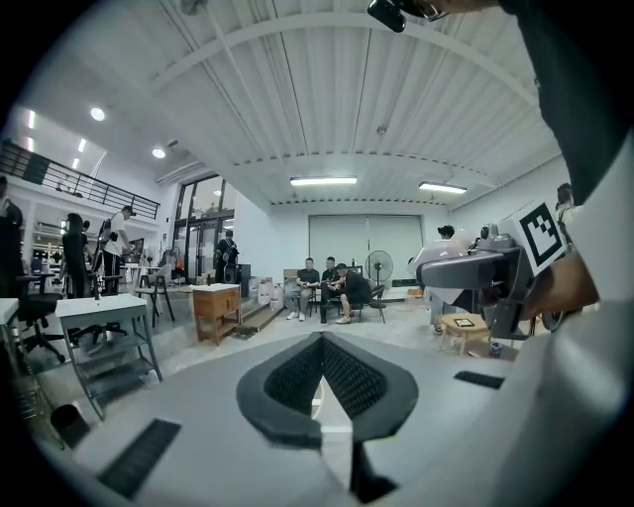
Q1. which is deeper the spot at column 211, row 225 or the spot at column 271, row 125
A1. The spot at column 211, row 225

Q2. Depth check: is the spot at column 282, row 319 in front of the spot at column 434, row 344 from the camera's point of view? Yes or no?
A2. No

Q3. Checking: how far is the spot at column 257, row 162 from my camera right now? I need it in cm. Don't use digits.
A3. Two hundred twenty-five centimetres

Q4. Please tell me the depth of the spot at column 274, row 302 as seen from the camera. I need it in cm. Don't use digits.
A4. Three hundred nineteen centimetres

